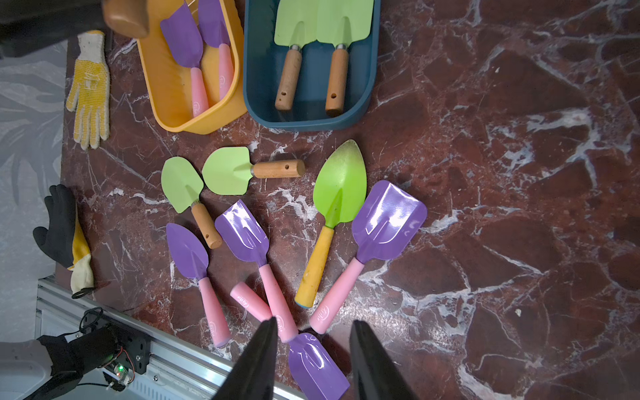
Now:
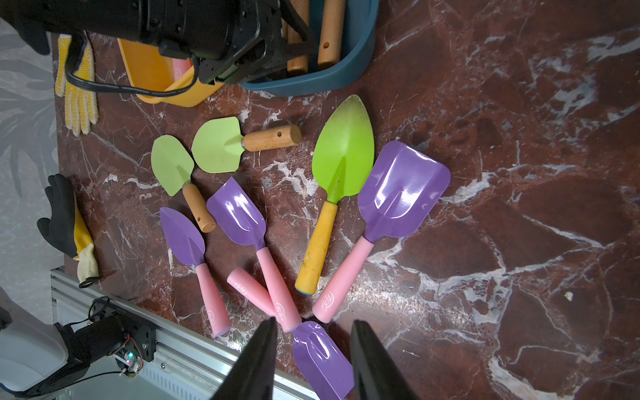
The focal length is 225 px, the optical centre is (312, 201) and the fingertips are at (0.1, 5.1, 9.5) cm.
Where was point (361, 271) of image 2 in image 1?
[353, 288]
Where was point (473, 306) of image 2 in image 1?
[445, 320]
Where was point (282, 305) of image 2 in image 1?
[281, 318]
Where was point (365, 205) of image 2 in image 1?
[358, 231]
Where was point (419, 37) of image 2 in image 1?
[404, 99]
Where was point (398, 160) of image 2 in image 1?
[386, 195]
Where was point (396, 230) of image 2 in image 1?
[383, 253]
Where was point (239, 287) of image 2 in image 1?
[241, 300]
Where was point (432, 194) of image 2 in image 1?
[412, 223]
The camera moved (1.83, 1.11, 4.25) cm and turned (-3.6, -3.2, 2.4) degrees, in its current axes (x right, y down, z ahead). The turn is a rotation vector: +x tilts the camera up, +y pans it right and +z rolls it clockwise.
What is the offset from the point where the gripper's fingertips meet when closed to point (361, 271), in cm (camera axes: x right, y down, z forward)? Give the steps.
Match in image 1: (353, 288)
Lens distortion: small
Corrected for the turn = (353, 288) rotated by (3.6, 3.2, -2.4) degrees = (368, 271)
Parallax in x = 368 - 361 = 7 px, too small to triangulate
Depth by eye ≈ 26.8 cm
Right of the camera ≈ 5.8 cm
Down from the camera ≈ 7.8 cm
From the fingertips = (right, down, depth) - fingertips = (5.8, 7.8, 26.8) - (0.1, 5.1, 9.5) = (5.7, 2.7, 17.3) cm
Between the fingers? no
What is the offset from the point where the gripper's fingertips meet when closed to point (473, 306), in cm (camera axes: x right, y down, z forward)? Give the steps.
Match in image 1: (445, 320)
Lens distortion: small
Corrected for the turn = (445, 320) rotated by (3.6, 3.2, -2.4) degrees = (463, 300)
Parallax in x = 463 - 473 = -10 px
Pixels from centre = 463 - 312 = 151 px
Depth = (focal length × move right - pixels from centre × move ahead) / parallax = (225 × 1.83 - 151 × 4.25) / (-10) = (411.75 - 641.75) / (-10) = -230 / (-10) = 23.0 cm
Right of the camera ≈ 16.5 cm
Down from the camera ≈ 10.1 cm
From the fingertips = (right, down, depth) - fingertips = (16.5, 10.1, 23.0) - (0.1, 5.1, 9.5) = (16.4, 5.0, 13.5) cm
Between the fingers? no
